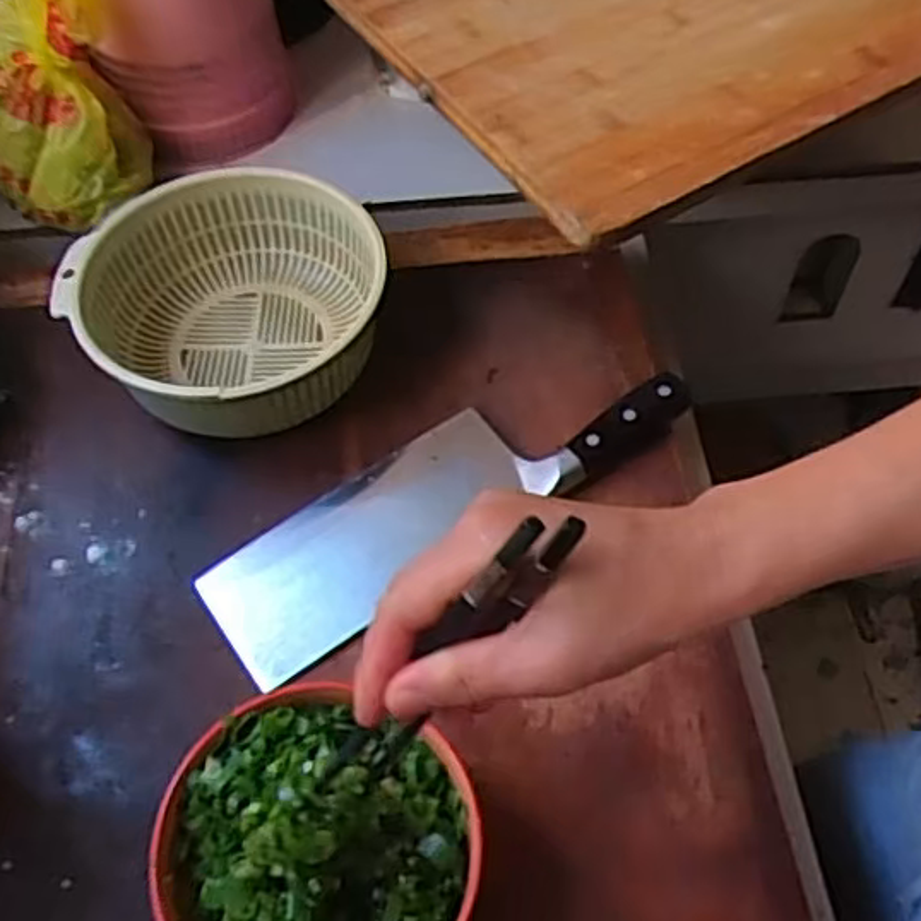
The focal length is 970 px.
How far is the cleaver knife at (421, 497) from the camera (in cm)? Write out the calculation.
Edge pixels: (240, 663), (679, 376)
True size across the line of sight ≈ 32.4 cm
Size in pixels = √((679 − 240)² + (663 − 376)²) = 524 px
Distance = focal length × true size ÷ size in pixels = 970 × 32.4 ÷ 524 = 60.0 cm
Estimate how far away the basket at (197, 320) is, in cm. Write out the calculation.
Edge pixels: (49, 297), (383, 297)
True size across the line of sight ≈ 22.1 cm
Size in pixels = 383 − 49 = 334 px
Distance = focal length × true size ÷ size in pixels = 970 × 22.1 ÷ 334 = 64.2 cm
